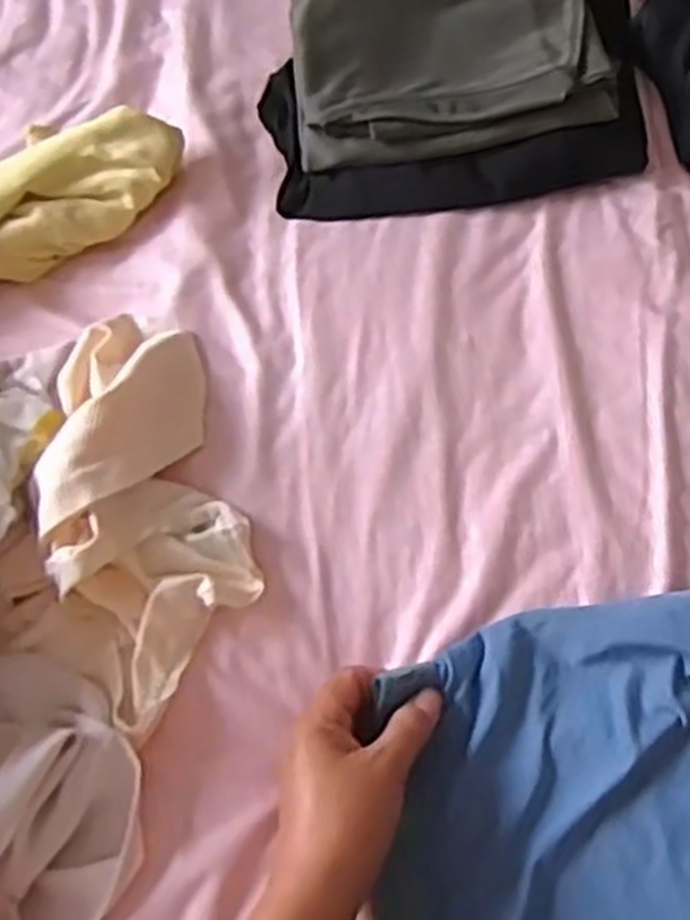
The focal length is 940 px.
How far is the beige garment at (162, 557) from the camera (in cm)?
56.3
